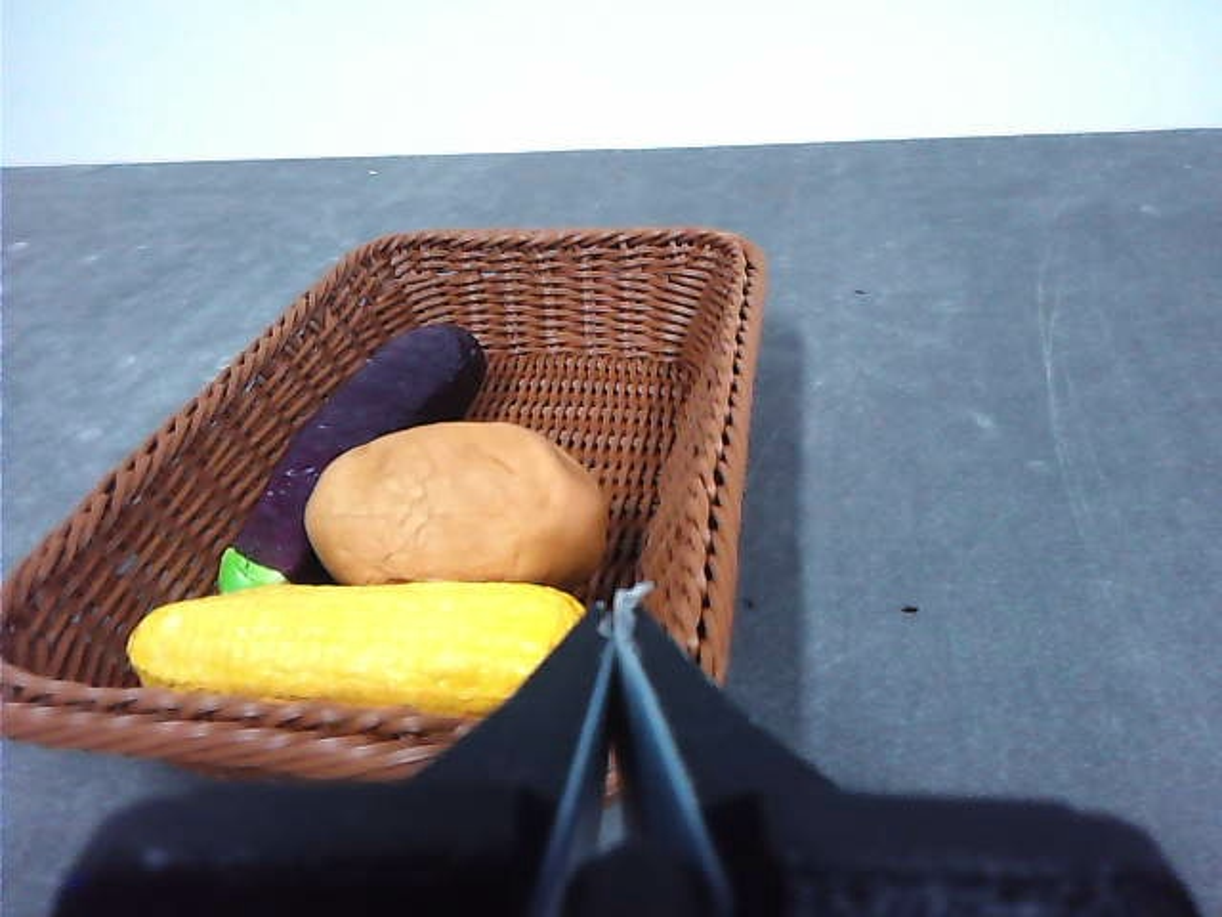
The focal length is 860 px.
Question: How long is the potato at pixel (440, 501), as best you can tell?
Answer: close to 8.8 cm

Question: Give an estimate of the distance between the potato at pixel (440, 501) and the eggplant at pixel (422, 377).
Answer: About 10.8 cm apart.

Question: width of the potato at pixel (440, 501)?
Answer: It measures about 4.7 cm.

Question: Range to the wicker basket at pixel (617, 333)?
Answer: Looks like 40.7 cm.

